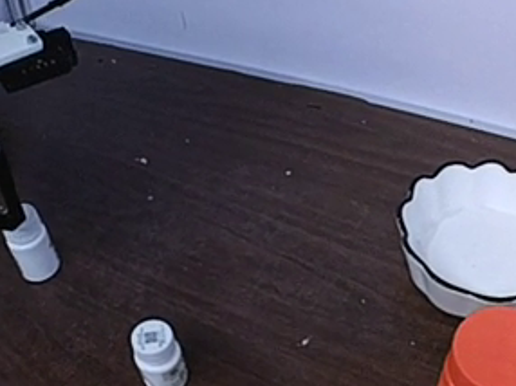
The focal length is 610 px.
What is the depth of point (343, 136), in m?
0.579
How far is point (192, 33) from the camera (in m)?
0.732
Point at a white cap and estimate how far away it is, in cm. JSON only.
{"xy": [156, 345], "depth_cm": 34.9}
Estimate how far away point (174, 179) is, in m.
0.547
